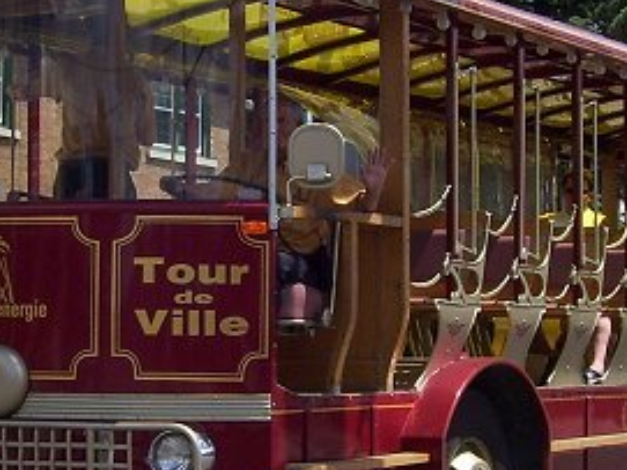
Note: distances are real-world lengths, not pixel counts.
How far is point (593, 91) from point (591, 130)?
0.55 m

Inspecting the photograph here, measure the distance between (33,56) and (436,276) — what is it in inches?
94.7

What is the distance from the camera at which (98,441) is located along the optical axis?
829cm

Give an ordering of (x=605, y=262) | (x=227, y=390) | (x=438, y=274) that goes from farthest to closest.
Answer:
(x=605, y=262) > (x=438, y=274) > (x=227, y=390)

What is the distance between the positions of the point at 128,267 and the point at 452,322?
2.17 m

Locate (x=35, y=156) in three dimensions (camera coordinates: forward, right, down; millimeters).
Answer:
(8897, -1308, -371)

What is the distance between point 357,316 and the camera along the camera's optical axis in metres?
9.26

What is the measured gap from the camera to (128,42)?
8722mm

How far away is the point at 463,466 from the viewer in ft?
31.2

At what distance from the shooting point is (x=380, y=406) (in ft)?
29.9

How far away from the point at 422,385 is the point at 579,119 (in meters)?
2.71

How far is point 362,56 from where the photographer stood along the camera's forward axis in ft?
34.6

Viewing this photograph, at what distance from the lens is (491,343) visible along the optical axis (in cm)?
1089

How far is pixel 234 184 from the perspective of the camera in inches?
338

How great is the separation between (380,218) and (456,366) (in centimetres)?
99

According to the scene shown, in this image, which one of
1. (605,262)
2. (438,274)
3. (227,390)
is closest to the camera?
(227,390)

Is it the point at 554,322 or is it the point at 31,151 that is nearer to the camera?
the point at 31,151

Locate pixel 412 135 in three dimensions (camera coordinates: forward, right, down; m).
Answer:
(10.85, 0.57, -0.57)

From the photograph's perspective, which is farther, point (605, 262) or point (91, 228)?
point (605, 262)

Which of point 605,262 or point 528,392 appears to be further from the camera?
point 605,262

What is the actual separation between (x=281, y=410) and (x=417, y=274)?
1.66 meters

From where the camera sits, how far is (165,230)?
8.42 meters

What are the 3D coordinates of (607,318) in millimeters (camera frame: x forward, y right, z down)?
(11739, 1810, 514)
